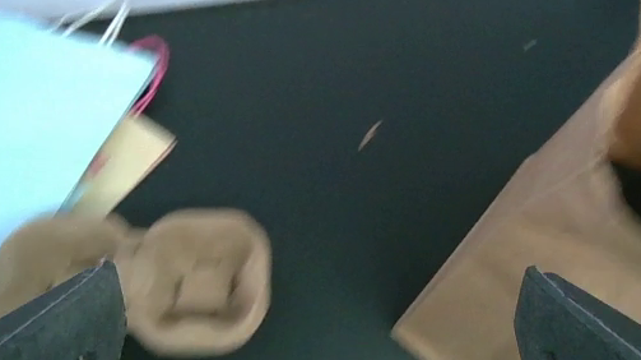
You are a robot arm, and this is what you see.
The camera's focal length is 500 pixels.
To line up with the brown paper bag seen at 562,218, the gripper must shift right.
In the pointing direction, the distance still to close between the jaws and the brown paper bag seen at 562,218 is 0.11 meters.
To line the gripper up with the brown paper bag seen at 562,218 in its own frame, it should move 0.10 meters to the right and 0.06 meters down.
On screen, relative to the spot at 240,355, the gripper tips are higher.
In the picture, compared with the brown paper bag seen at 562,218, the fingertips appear lower.
